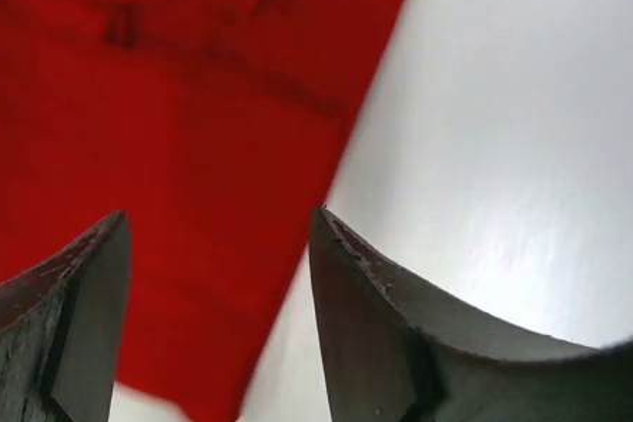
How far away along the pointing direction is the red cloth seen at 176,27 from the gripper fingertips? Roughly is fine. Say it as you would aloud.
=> one hundred fifty-five millimetres
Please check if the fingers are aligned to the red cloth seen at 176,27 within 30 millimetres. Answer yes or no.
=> no
